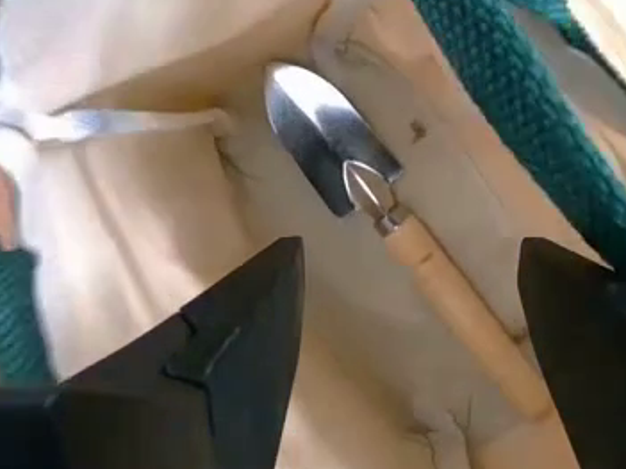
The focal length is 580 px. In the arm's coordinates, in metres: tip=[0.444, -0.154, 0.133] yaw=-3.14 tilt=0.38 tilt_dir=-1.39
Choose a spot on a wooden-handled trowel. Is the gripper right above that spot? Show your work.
Wooden-handled trowel: at (350, 166)
Spot straight below the gripper: (414, 210)
Gap right in the picture ~ -0.025 m
Gap up in the picture ~ 0.017 m
Picture right, in the arm's axes = (cos(yaw), sin(yaw)) = (cos(-3.14), sin(-3.14)) = (-1.000, -0.002)
Picture up, in the arm's axes = (-sin(yaw), cos(yaw)) = (0.002, -1.000)
Move = gap right * picture right + gap up * picture up = -0.025 * (-1.000, -0.002) + 0.017 * (0.002, -1.000) = (0.025, -0.017) m
Target = tip + move = (0.444, -0.154) + (0.025, -0.017) = (0.469, -0.171) m
Distance to move = sqrt(0.025**2 + (-0.017)**2) = 0.030 m
Lined up (within 0.02 m)? 0.030 >= 0.02, so no
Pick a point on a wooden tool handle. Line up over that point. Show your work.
Wooden tool handle: at (414, 248)
Spot straight below the gripper: (414, 210)
Gap right in the picture ~ 0.000 m
Gap up in the picture ~ -0.015 m
Picture right, in the arm's axes = (cos(yaw), sin(yaw)) = (cos(-3.14), sin(-3.14)) = (-1.000, -0.002)
Picture up, in the arm's axes = (-sin(yaw), cos(yaw)) = (0.002, -1.000)
Move = gap right * picture right + gap up * picture up = 0.000 * (-1.000, -0.002) + (-0.015) * (0.002, -1.000) = (0.000, 0.015) m
Target = tip + move = (0.444, -0.154) + (0.000, 0.015) = (0.444, -0.139) m
Distance to move = sqrt(0.000**2 + 0.015**2) = 0.015 m
Lined up already (within 0.02 m)? 0.015 < 0.02, so yes
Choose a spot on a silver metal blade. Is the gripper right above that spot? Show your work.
Silver metal blade: at (318, 125)
Spot straight below the gripper: (414, 210)
Gap right in the picture ~ -0.037 m
Gap up in the picture ~ 0.033 m
Picture right, in the arm's axes = (cos(yaw), sin(yaw)) = (cos(-3.14), sin(-3.14)) = (-1.000, -0.002)
Picture up, in the arm's axes = (-sin(yaw), cos(yaw)) = (0.002, -1.000)
Move = gap right * picture right + gap up * picture up = -0.037 * (-1.000, -0.002) + 0.033 * (0.002, -1.000) = (0.037, -0.033) m
Target = tip + move = (0.444, -0.154) + (0.037, -0.033) = (0.481, -0.187) m
Distance to move = sqrt(0.037**2 + (-0.033)**2) = 0.050 m
Lined up (within 0.02 m)? 0.050 >= 0.02, so no
